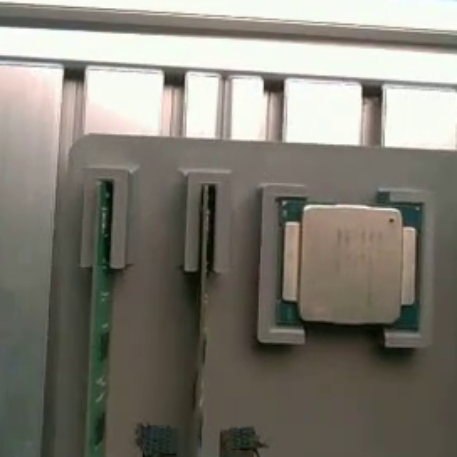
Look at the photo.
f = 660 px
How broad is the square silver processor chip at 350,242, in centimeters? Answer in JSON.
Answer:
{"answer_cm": 3.7}
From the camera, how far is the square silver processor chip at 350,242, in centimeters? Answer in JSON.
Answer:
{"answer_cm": 24.1}
